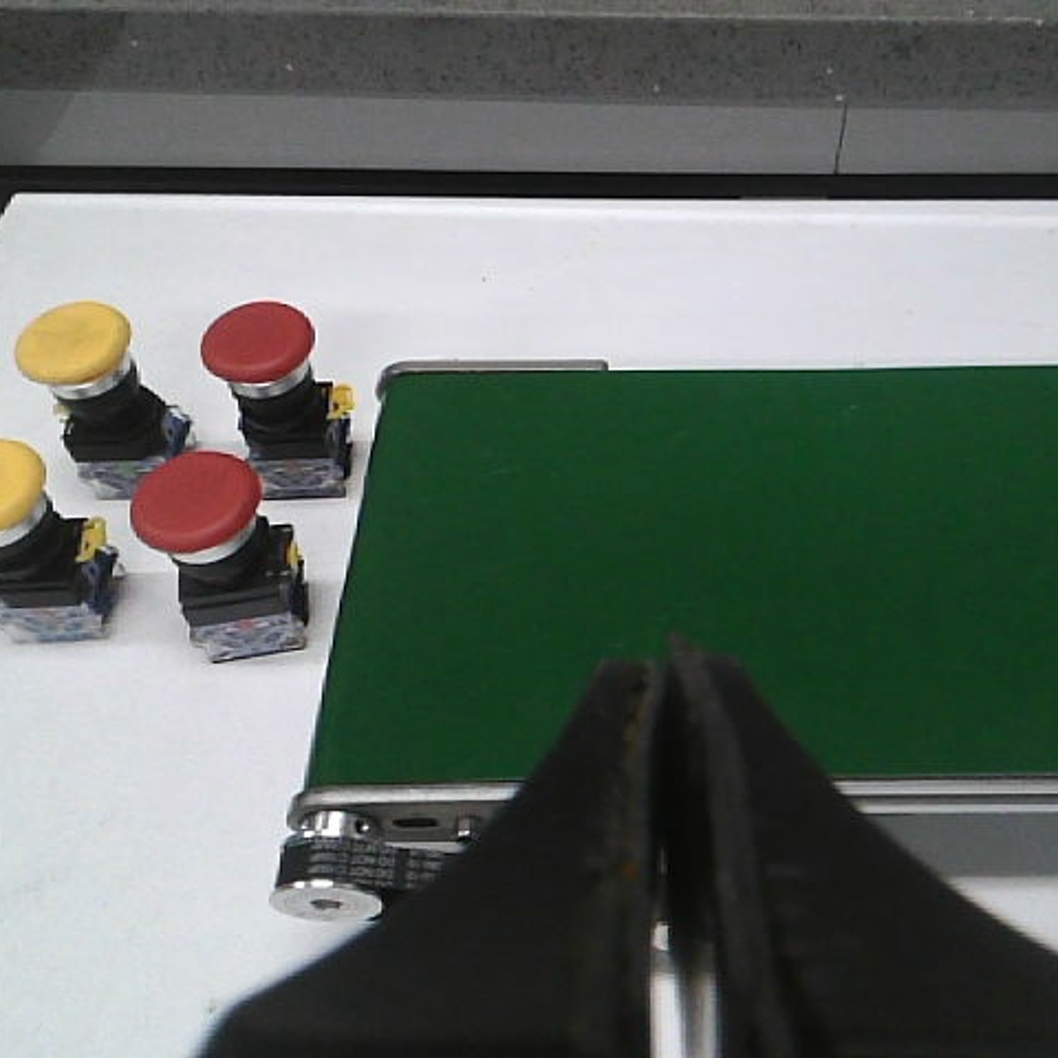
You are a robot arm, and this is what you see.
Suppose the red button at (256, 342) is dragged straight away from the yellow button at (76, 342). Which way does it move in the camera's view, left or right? right
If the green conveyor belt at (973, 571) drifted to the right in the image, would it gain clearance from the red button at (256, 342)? yes
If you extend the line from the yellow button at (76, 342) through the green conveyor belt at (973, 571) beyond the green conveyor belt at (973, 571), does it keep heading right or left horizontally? right
